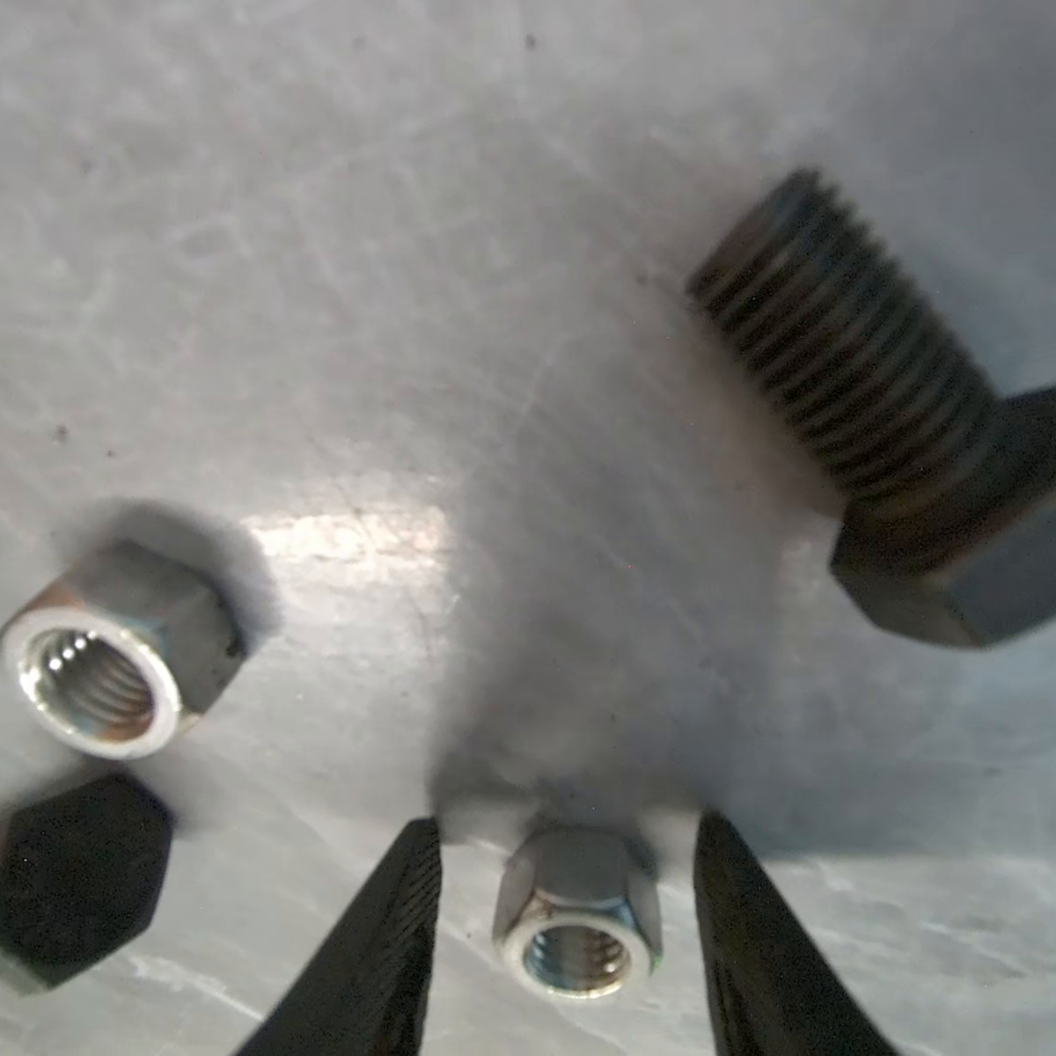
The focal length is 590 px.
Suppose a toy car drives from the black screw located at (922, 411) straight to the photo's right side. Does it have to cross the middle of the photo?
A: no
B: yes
A
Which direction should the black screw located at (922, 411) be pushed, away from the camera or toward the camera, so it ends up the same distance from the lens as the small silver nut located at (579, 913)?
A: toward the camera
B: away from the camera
B
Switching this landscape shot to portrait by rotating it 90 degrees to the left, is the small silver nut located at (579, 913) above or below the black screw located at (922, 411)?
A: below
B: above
A
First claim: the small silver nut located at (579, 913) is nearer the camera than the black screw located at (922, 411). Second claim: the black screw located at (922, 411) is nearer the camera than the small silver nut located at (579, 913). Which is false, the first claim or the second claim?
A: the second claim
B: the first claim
B
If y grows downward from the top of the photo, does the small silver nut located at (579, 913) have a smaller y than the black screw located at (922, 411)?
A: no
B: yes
A
